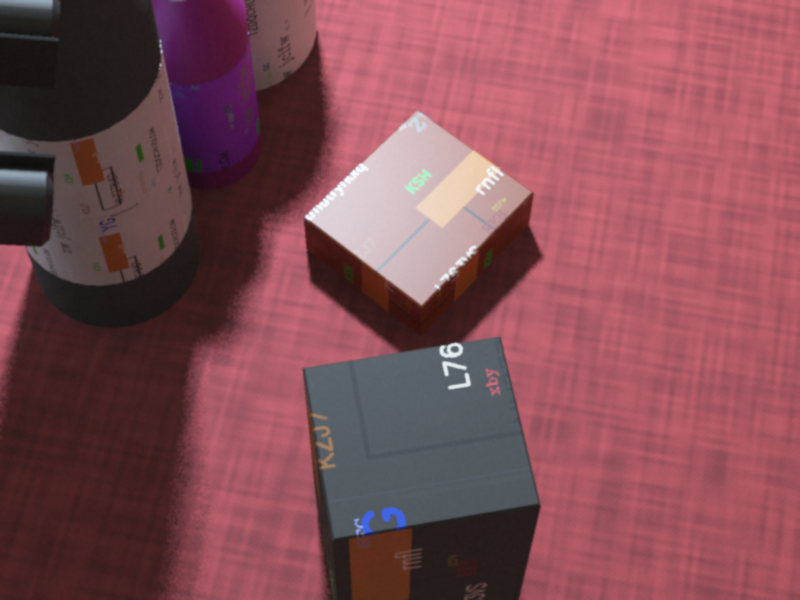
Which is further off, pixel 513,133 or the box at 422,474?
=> pixel 513,133
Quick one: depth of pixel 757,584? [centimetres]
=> 68
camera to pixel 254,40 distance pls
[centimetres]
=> 75
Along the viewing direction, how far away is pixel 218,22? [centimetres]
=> 68
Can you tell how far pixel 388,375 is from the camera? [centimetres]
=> 58
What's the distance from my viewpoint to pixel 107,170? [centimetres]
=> 62
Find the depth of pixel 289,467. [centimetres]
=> 70
